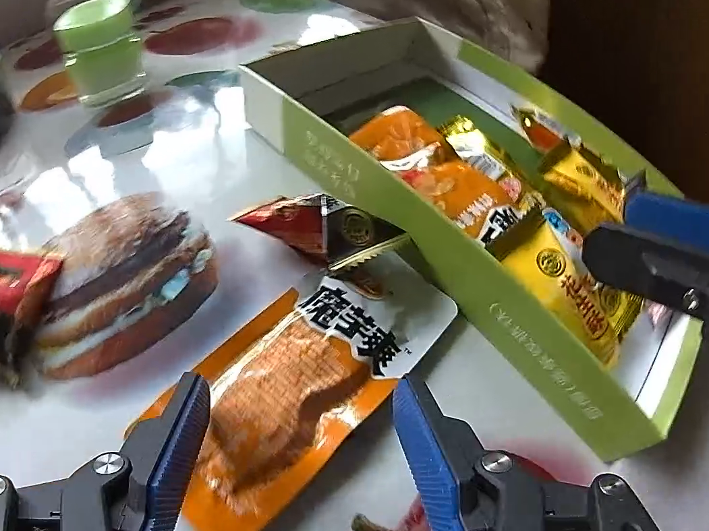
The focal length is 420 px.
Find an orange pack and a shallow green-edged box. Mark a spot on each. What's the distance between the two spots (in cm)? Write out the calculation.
Orange pack: pixel (318, 361), depth ≈ 13.5 cm
Shallow green-edged box: pixel (355, 84), depth ≈ 23.6 cm
Difference in the image plane ≈ 15.0 cm
Depth difference = 23.6 - 13.5 = 10.1 cm
Distance = √(difference in the image plane² + depth difference²) = √(15.0² + 10.1²) = 18.1 cm
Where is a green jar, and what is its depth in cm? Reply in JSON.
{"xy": [96, 36], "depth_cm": 20.4}
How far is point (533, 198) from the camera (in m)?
0.159
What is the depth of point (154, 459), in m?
0.078
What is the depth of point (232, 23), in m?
0.313
